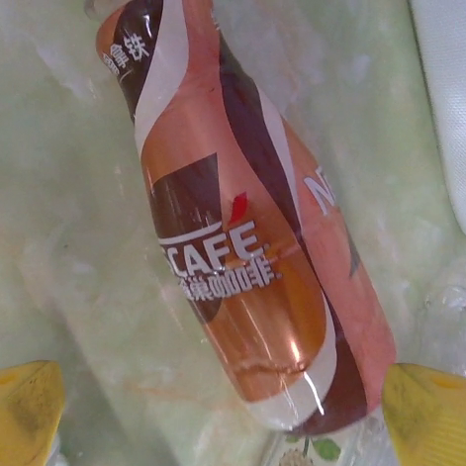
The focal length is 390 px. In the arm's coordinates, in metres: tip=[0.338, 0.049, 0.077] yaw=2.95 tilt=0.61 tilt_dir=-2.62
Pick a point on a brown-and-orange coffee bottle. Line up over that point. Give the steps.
Brown-and-orange coffee bottle: pixel (236, 247)
Going straight down, the gripper lands at: (148, 295)
Gap right in the picture ~ 0.009 m
Gap up in the picture ~ 0.026 m
Picture right, in the arm's axes = (cos(yaw), sin(yaw)) = (cos(2.95), sin(2.95)) = (-0.982, 0.190)
Picture up, in the arm's axes = (-sin(yaw), cos(yaw)) = (-0.190, -0.982)
Move = gap right * picture right + gap up * picture up = 0.009 * (-0.982, 0.190) + 0.026 * (-0.190, -0.982) = (-0.014, -0.024) m
New position = tip + move = (0.338, 0.049) + (-0.014, -0.024) = (0.324, 0.025) m
Distance to move = sqrt((-0.014)**2 + (-0.024)**2) = 0.028 m
Lined up already (within 0.02 m)? 0.028 >= 0.02, so no
